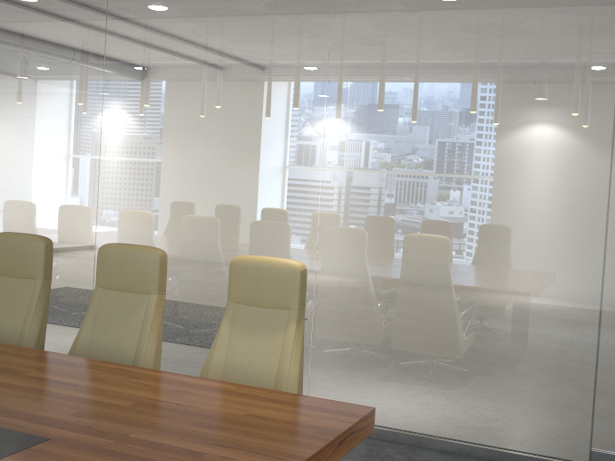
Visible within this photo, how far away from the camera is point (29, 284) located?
15.5ft

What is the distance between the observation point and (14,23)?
6997 millimetres

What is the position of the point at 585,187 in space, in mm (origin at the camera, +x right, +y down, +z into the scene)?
(1797, -282, 5191)

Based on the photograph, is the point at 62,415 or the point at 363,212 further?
the point at 363,212

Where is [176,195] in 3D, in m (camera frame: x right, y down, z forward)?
(-1.04, -0.28, 6.41)

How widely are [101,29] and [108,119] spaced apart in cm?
75

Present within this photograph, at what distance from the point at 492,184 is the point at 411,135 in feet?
2.19

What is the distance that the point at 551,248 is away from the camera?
208 inches

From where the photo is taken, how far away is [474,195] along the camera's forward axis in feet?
18.0

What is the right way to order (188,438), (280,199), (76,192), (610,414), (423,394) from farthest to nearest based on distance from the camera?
(76,192) > (280,199) > (423,394) > (610,414) > (188,438)

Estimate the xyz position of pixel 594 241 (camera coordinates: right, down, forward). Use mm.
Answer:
(1850, 70, 5183)

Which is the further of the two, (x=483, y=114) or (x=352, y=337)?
(x=352, y=337)

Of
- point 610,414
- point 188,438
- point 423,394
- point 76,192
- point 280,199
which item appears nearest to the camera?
point 188,438

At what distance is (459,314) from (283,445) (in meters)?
2.96

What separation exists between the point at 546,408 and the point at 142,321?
2.73 metres

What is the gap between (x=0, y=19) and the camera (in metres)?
7.06

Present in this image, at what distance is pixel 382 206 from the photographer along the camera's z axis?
5.73 m

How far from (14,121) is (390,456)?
4295 millimetres

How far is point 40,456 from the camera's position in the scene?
101 inches

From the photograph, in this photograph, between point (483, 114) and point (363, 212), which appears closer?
point (483, 114)

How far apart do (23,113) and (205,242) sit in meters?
2.12

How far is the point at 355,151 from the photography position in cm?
580

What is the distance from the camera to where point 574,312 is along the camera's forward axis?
17.2 feet
